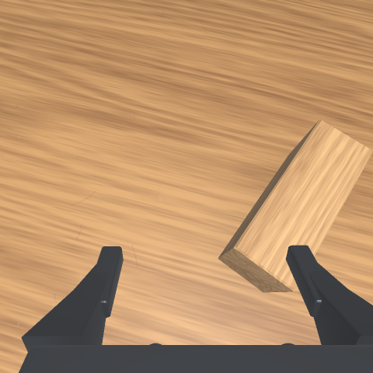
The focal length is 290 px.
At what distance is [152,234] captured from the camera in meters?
0.196

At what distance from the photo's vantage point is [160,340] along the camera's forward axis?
0.573ft

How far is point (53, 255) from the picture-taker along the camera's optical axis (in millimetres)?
187

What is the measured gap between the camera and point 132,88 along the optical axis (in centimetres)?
23.6

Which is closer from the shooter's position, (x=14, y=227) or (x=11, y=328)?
(x=11, y=328)

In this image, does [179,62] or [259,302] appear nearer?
[259,302]

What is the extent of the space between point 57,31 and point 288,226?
0.816ft

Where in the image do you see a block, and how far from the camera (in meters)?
[296,207], 0.157 meters

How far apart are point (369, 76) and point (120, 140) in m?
0.219

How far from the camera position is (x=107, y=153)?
21.5cm

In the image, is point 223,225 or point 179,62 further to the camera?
point 179,62

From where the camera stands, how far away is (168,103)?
234 mm

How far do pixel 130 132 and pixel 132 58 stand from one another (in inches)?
2.86

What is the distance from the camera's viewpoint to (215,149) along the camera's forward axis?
0.729 feet

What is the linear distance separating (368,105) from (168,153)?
0.171m

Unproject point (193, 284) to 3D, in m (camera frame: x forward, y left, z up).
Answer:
(0.187, -0.004, -0.062)

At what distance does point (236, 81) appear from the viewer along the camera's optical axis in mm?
245

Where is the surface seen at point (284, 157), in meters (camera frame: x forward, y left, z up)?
(0.223, -0.074, 0.021)
